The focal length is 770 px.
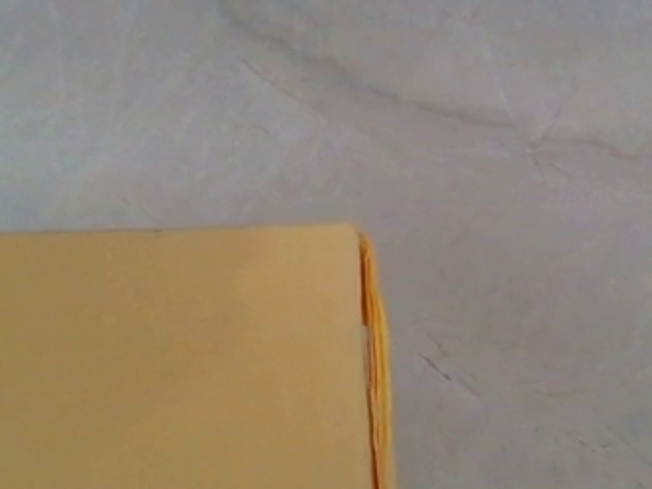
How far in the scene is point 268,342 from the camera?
3.07 inches

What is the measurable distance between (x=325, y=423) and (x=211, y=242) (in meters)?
0.024

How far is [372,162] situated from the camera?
0.710 feet

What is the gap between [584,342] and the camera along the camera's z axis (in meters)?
0.178

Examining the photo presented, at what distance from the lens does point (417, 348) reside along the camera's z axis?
0.601 feet

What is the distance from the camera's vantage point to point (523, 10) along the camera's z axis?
0.241 meters

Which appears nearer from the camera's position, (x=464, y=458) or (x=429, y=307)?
(x=464, y=458)

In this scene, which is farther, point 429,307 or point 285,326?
point 429,307

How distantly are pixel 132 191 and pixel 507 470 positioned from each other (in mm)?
128

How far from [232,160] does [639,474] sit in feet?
0.443

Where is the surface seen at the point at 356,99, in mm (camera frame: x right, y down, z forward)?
(9, -43, 230)

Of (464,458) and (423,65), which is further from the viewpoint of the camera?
(423,65)

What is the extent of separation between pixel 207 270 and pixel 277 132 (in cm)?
14.8

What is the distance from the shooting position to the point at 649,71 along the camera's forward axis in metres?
0.220

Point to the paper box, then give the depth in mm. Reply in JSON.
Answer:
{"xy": [59, 401], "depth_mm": 77}

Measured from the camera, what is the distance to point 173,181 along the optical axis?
0.730 feet

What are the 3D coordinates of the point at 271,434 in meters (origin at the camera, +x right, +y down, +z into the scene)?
(-0.005, 0.018, 0.073)

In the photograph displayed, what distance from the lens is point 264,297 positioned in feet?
0.265
